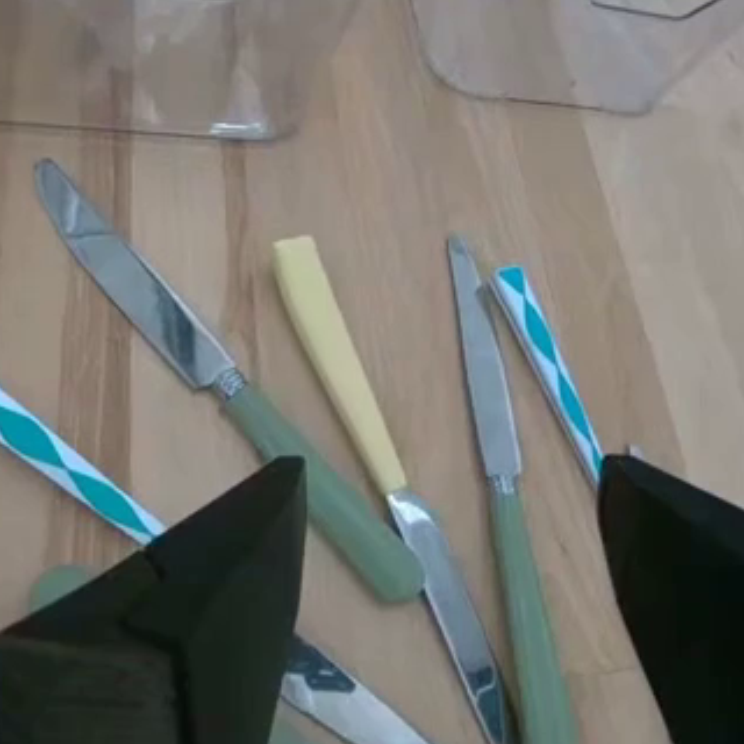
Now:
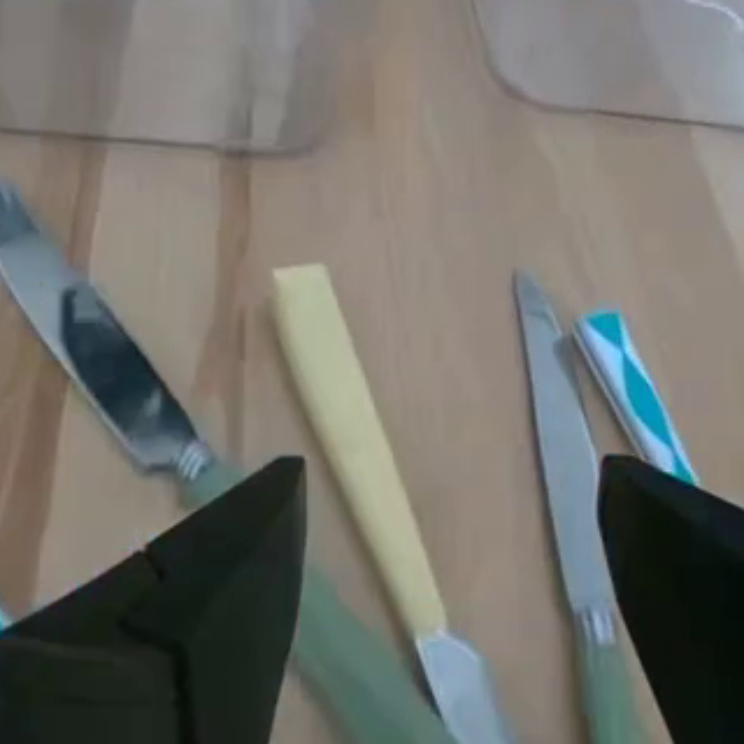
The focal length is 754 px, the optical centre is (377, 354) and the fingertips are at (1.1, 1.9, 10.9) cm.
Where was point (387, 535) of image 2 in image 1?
[363, 428]
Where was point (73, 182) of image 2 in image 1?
[109, 168]
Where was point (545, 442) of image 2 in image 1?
[469, 364]
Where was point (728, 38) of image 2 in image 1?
[614, 36]
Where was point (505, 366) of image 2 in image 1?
[441, 306]
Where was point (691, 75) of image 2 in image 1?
[584, 66]
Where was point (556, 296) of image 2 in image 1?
[478, 254]
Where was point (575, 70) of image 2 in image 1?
[492, 63]
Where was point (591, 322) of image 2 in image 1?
[502, 275]
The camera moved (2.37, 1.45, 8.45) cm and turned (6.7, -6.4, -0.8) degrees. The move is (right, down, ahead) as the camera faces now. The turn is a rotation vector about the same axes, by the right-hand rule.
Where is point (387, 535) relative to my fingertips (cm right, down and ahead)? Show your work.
In image 1: (363, 428)
Lens distortion: small
Corrected for the turn = (363, 428) rotated by (-6.7, 6.4, 0.8) degrees = (446, 519)
Shift in x = 446 - 387 = 59 px
Pixels from centre = 446 - 377 = 69 px
Depth = (focal length · move right - pixels from centre · move ahead) / shift = (754 · 2.37 - 69 · 8.45) / 59 = (1786.98 - 583.05) / 59 = 1203.93 / 59 = 20.4 cm
Right of the camera = (x - centre x) · depth / focal length = (387 - 377) · 20.4 / 754 = 0.3 cm
Down from the camera = (y - centre y) · depth / focal length = (535 - 354) · 20.4 / 754 = 4.9 cm
Offset = (right, down, depth) - fingertips = (0.3, 4.9, 20.4) - (1.1, 1.9, 10.9) = (-0.8, 3.0, 9.5) cm
If I closed now, would that point be between the fingertips? no
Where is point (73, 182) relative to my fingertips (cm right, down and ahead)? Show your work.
In image 1: (109, 168)
Lens distortion: small
Corrected for the turn = (109, 168) rotated by (-6.7, 6.4, 0.8) degrees = (207, 261)
Shift in x = 207 - 73 = 134 px
Pixels from centre = 207 - 377 = -170 px
Depth = (focal length · move right - pixels from centre · move ahead) / shift = (754 · 2.37 - (-170) · 8.45) / 134 = (1786.98 - (-1436.5)) / 134 = 3223.48 / 134 = 24.1 cm
Right of the camera = (x - centre x) · depth / focal length = (73 - 377) · 24.1 / 754 = -9.7 cm
Down from the camera = (y - centre y) · depth / focal length = (182 - 354) · 24.1 / 754 = -5.5 cm
Offset = (right, down, depth) - fingertips = (-9.7, -5.5, 24.1) - (1.1, 1.9, 10.9) = (-10.8, -7.4, 13.2) cm
If I closed now, would that point be between the fingertips? no
